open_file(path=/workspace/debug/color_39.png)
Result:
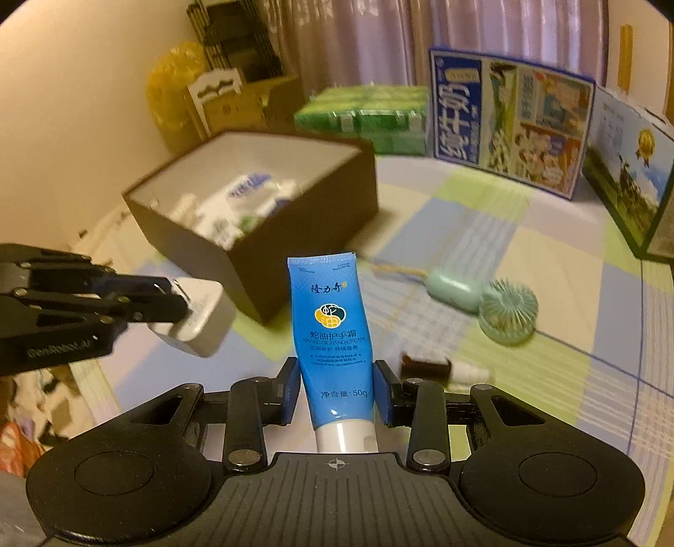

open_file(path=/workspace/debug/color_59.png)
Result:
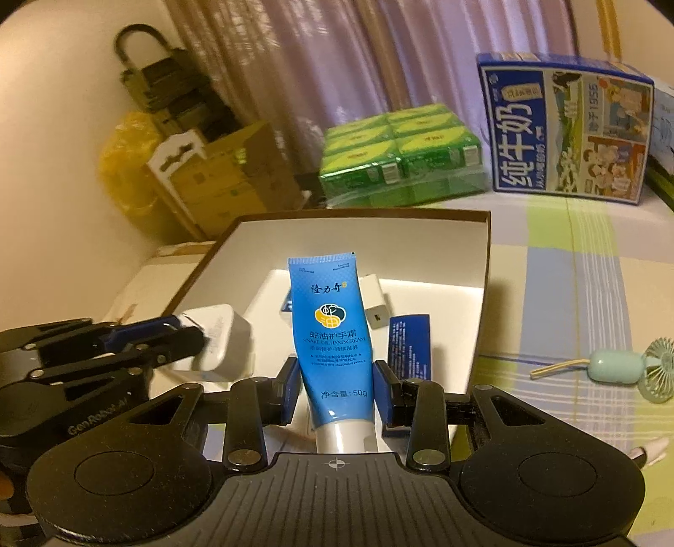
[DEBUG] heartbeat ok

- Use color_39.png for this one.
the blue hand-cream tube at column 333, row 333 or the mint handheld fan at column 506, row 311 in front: the blue hand-cream tube
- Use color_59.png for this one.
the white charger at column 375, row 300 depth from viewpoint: 355 mm
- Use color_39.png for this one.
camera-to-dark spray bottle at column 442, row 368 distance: 264 mm
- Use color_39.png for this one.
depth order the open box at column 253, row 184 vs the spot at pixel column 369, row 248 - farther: the open box at column 253, row 184
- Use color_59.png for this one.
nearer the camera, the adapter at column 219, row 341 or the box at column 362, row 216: the adapter
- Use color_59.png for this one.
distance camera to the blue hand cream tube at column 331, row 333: 154 mm
